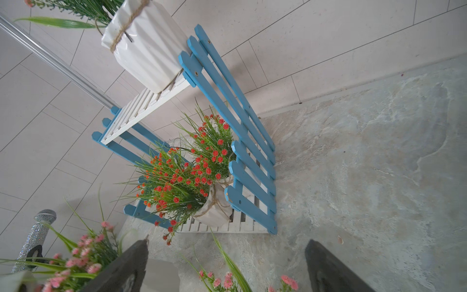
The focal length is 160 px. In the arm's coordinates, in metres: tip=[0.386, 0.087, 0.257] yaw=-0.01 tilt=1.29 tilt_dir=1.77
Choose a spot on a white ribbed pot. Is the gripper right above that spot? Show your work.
White ribbed pot: at (146, 55)
Going straight down, the gripper lands: below the picture
Error right in the picture ~ -0.064 m
Error up in the picture ~ 0.193 m
Picture right, in the arm's axes = (cos(yaw), sin(yaw)) = (cos(-0.01), sin(-0.01)) = (1.000, -0.010)
Picture up, in the arm's axes = (-sin(yaw), cos(yaw)) = (0.010, 1.000)
Move = error right * picture right + error up * picture up = -0.064 * (1.000, -0.010) + 0.193 * (0.010, 1.000) = (-0.062, 0.194) m
Goal = tip + move = (0.386, 0.087) + (-0.062, 0.194) = (0.324, 0.281) m
Distance to move = sqrt((-0.062)**2 + 0.194**2) = 0.204 m
Lined up (within 0.02 m)? 0.204 >= 0.02, so no
